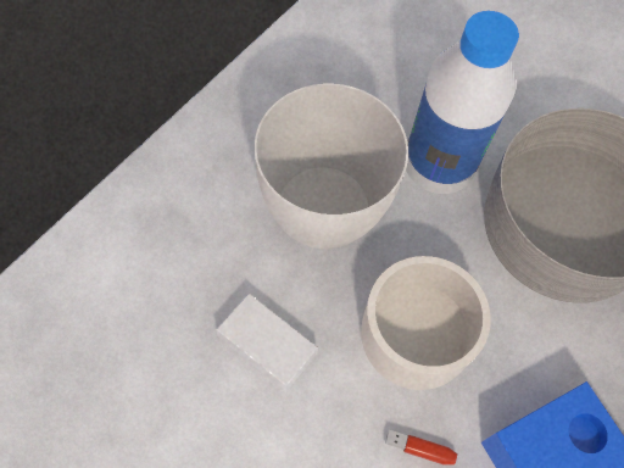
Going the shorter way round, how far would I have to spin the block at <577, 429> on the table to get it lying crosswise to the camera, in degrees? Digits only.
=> 62
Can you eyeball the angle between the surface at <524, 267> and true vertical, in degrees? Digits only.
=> 4
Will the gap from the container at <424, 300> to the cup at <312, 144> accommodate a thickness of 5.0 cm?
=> No.
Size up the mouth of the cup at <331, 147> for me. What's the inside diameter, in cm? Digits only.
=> 9.0
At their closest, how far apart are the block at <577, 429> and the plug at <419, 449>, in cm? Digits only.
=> 1.8
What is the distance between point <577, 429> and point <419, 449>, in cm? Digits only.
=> 9.3
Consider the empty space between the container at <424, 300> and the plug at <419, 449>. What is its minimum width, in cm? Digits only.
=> 2.9
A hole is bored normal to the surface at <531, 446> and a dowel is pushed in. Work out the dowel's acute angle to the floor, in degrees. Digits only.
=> 90
